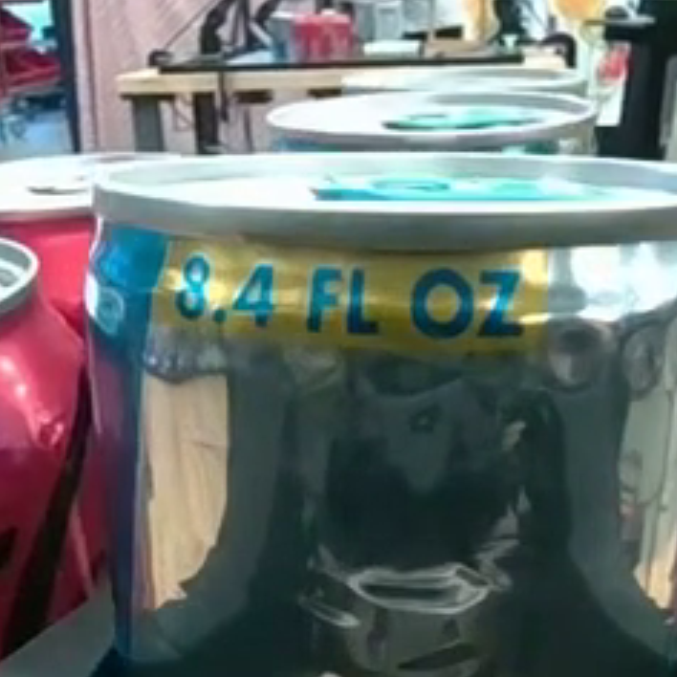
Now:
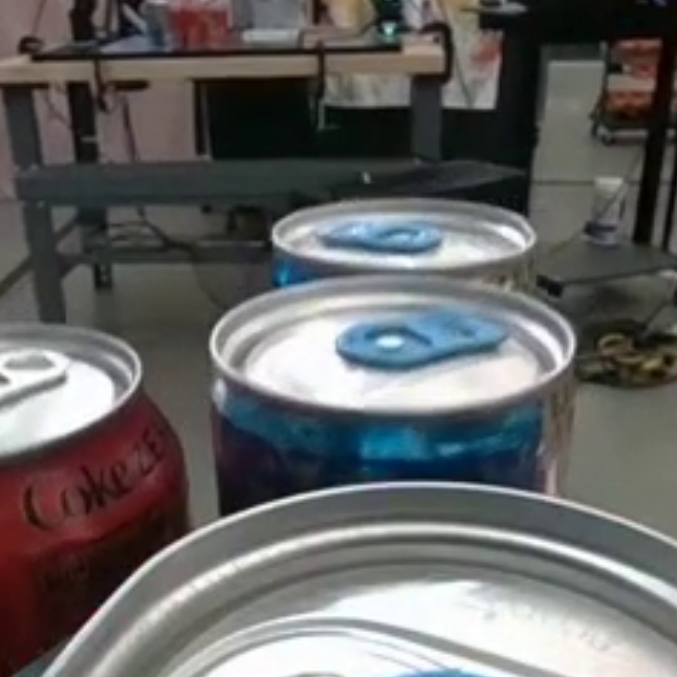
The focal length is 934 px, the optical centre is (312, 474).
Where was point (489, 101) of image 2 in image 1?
[612, 117]
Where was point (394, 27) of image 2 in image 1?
[515, 39]
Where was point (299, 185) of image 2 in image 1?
hidden
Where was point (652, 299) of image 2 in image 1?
out of view
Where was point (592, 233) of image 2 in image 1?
out of view
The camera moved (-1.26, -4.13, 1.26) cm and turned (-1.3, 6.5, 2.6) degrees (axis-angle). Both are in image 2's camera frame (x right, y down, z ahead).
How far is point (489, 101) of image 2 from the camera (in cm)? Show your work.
Same point in image 1: (612, 117)
Lens distortion: small
Without the rotation = (612, 117) rotated by (1.3, -6.5, -2.6) degrees = (484, 92)
Disparity in y = 92 - 101 = -9 px, too small to triangulate
Depth ≈ 350.5 cm
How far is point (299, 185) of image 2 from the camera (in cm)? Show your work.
Same point in image 1: hidden, so can't triangulate
Depth ≈ 235.9 cm
